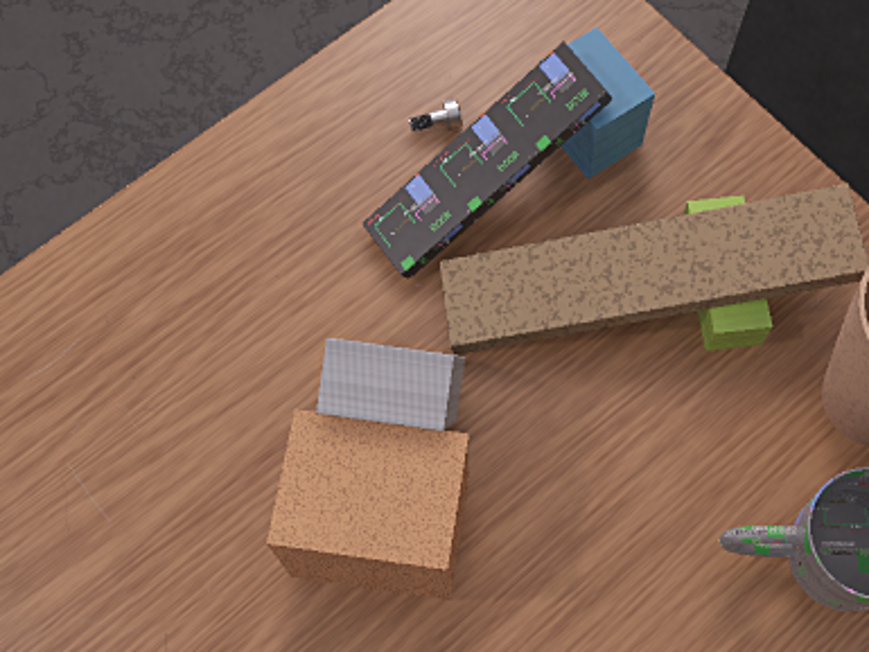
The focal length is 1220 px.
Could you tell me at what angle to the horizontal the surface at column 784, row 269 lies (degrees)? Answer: 11
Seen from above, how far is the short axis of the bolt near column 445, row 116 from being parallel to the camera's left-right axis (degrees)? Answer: 77
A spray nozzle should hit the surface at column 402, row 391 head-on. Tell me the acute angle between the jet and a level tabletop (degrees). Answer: 69
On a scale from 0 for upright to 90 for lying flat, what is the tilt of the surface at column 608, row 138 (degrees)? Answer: 1
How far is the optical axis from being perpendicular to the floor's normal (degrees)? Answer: 67
